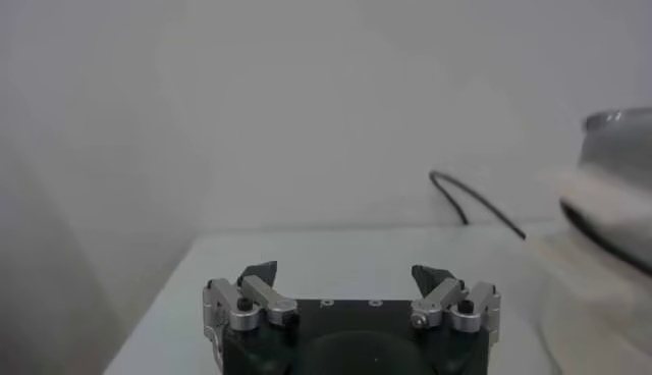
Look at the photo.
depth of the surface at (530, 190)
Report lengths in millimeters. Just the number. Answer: 551
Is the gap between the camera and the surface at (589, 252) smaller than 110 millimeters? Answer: no
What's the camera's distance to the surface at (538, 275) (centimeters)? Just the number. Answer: 44.9
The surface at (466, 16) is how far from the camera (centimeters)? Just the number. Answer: 44.0
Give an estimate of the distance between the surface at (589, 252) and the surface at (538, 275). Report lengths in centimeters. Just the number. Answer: 22.3
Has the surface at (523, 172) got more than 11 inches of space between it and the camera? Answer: yes
